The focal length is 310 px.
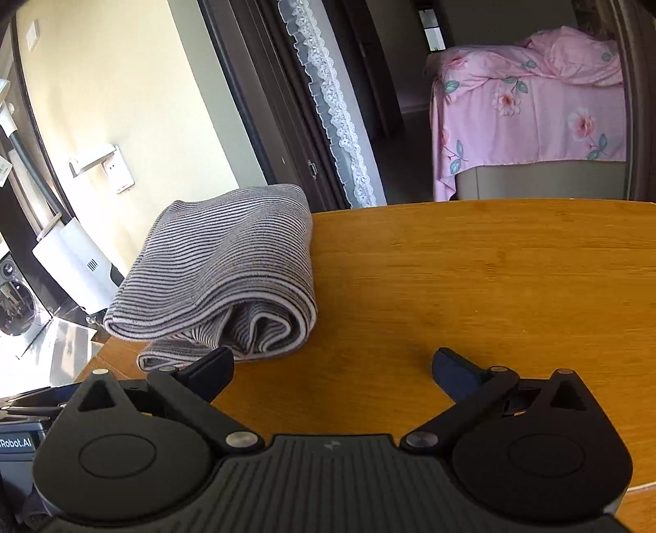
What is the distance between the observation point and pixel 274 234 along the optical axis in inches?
8.18

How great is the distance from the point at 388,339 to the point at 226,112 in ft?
1.624

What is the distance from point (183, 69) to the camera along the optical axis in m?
0.382

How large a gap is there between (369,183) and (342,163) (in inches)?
3.69

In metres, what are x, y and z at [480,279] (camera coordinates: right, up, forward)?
(0.101, -0.001, 0.192)

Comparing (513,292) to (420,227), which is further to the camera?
(420,227)

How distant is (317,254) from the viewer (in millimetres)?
285

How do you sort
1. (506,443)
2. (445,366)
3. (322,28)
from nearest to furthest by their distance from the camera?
(506,443) < (445,366) < (322,28)

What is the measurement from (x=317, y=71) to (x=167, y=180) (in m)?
0.426

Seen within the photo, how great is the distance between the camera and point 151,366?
8.41 inches

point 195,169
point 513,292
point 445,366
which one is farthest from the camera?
point 195,169

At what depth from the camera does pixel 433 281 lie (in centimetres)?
20.6

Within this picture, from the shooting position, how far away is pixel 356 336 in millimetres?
189

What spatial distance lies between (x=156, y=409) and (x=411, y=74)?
155.38 inches

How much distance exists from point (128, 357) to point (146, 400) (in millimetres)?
231

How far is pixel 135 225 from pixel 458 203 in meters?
0.770

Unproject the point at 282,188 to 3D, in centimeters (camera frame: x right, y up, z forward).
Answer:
(-4.8, 8.7, 28.5)

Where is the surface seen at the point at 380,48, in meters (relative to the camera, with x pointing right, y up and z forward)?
(0.511, 2.434, 2.544)

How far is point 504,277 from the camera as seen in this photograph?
0.608 ft

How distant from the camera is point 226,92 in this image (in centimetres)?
46.3

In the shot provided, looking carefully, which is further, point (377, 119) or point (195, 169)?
point (377, 119)

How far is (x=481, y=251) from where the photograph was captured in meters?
0.214
